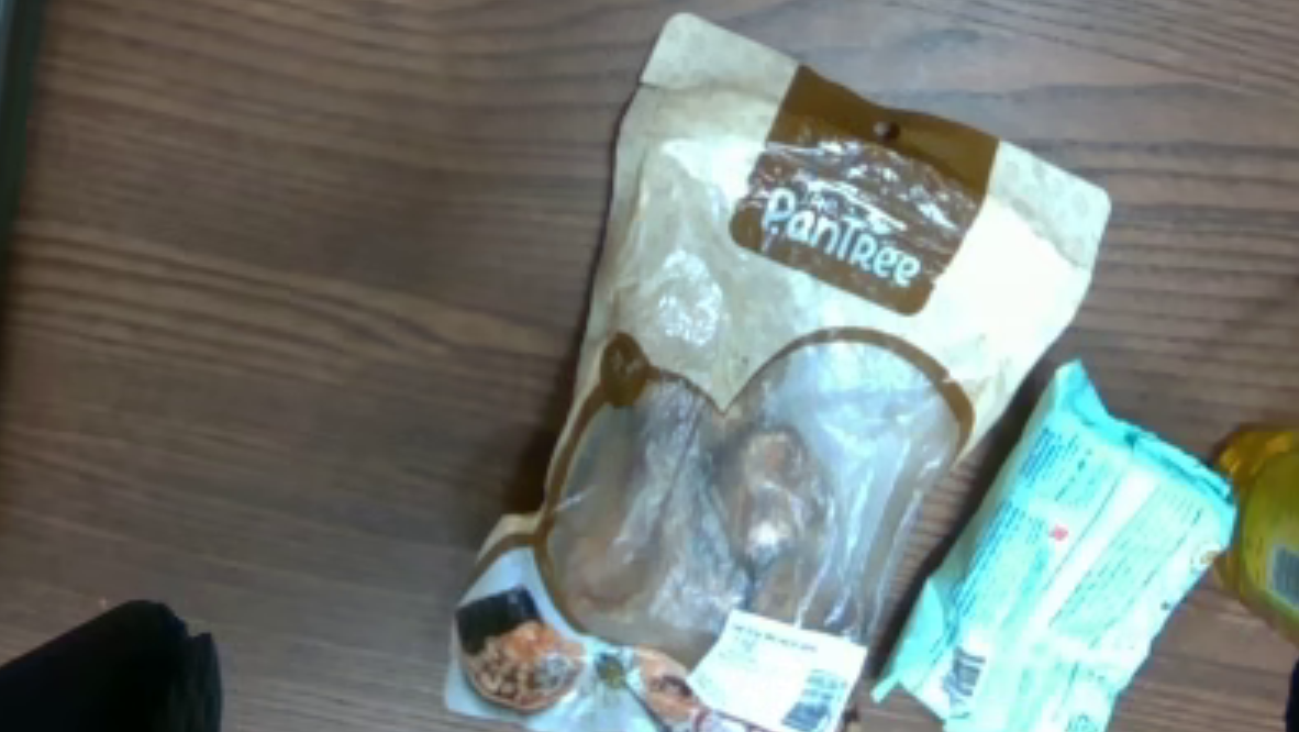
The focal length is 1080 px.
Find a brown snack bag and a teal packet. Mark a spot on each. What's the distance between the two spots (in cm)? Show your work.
Brown snack bag: pixel (848, 248), depth ≈ 33.7 cm
Teal packet: pixel (1089, 545), depth ≈ 33.8 cm
Offset in the image plane ≈ 12.1 cm
Depth offset = 33.8 - 33.7 = 0.1 cm
Distance = √(offset in the image plane² + depth offset²) = √(12.1² + 0.1²) = 12.1 cm
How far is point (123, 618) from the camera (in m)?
0.086
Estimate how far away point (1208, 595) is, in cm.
37.4
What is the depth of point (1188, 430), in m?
0.368
